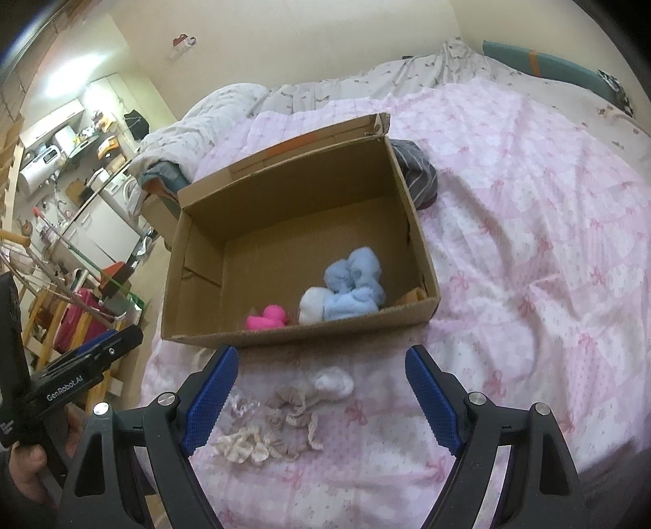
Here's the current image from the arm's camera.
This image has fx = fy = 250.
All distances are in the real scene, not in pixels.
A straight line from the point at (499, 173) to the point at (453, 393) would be 0.38 m long.
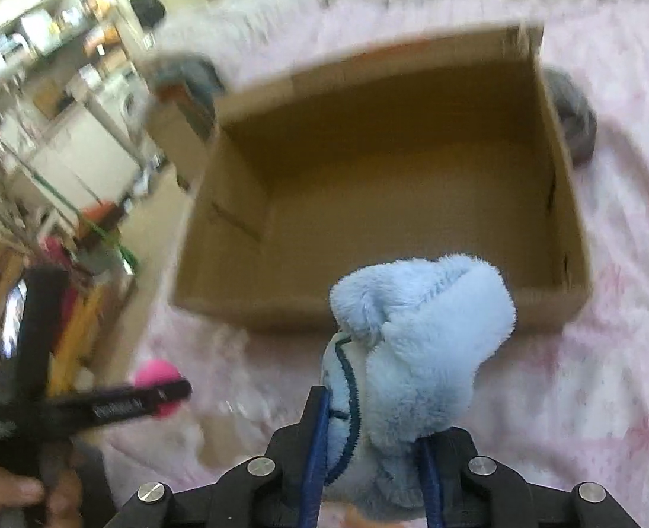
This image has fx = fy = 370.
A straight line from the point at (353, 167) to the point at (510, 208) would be 0.16 m long.
